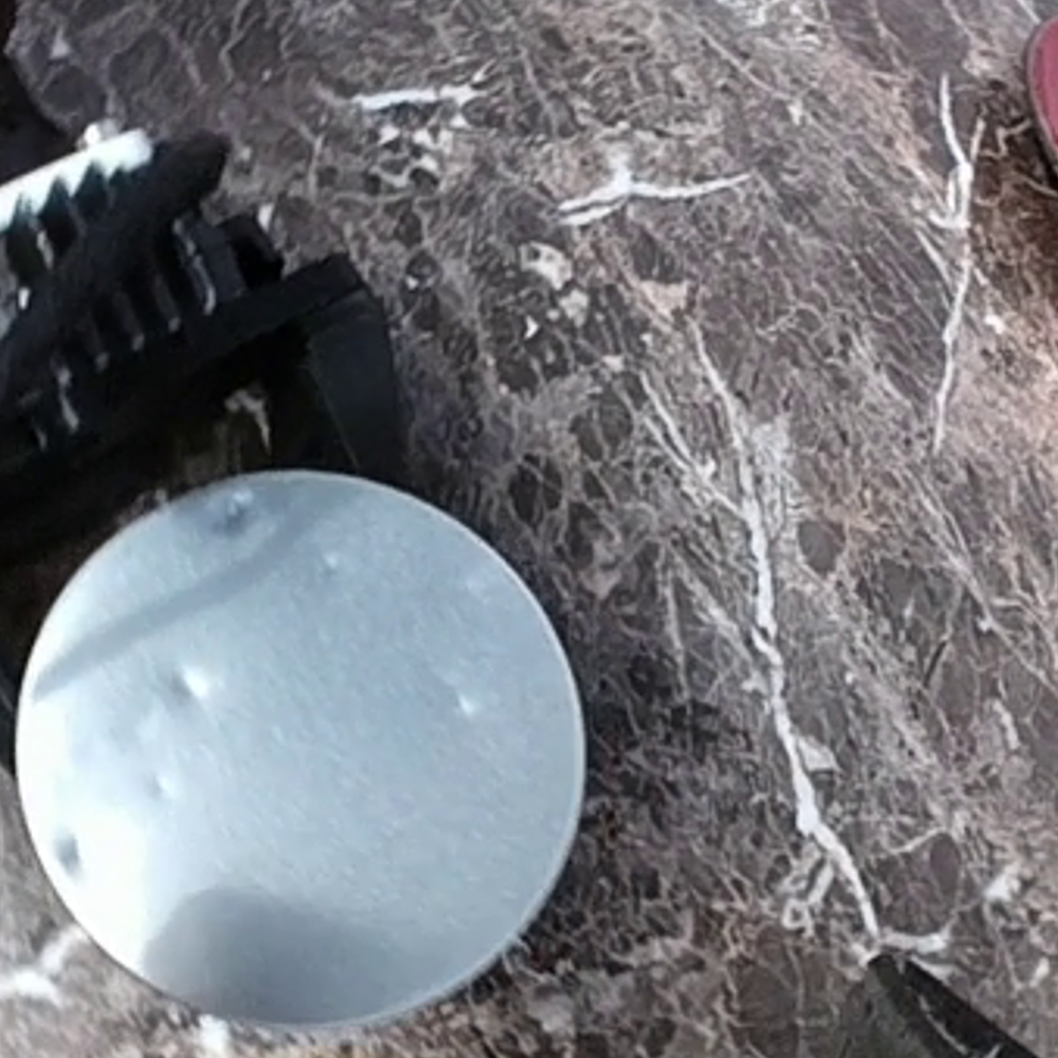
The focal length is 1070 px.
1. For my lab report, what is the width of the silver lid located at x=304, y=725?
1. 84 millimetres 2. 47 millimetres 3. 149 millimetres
1
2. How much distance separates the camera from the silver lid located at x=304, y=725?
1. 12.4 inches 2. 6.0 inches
2
